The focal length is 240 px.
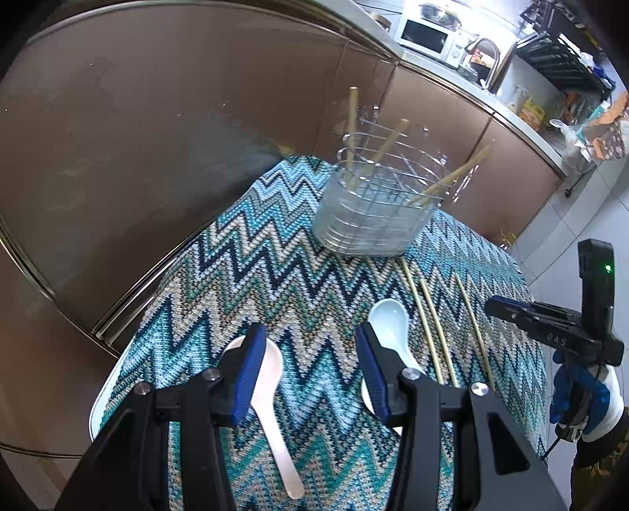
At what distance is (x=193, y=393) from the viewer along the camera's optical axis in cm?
6.4

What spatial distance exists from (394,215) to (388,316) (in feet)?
0.35

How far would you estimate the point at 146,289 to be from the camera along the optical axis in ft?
0.84

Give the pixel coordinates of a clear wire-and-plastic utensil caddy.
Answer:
(377, 204)

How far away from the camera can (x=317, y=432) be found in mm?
167

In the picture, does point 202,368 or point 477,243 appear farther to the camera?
point 477,243

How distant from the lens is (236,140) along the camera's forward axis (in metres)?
0.28

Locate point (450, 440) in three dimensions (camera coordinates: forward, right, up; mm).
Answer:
(172, 148, -186)

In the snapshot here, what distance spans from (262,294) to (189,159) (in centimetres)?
17.1

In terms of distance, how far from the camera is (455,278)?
1.081ft

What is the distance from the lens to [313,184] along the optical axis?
0.38 meters

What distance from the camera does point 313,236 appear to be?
308 millimetres

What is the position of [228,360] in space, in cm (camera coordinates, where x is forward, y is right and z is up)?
(8.7, -3.2, -3.8)

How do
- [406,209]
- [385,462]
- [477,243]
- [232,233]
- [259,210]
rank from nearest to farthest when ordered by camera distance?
[385,462] < [406,209] < [232,233] < [259,210] < [477,243]

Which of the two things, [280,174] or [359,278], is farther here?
[280,174]

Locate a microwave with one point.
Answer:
[428, 37]

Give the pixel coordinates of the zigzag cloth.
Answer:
(274,267)

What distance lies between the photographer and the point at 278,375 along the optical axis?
0.18 metres

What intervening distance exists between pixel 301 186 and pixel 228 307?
0.24 metres

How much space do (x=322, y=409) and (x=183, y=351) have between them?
13.2cm
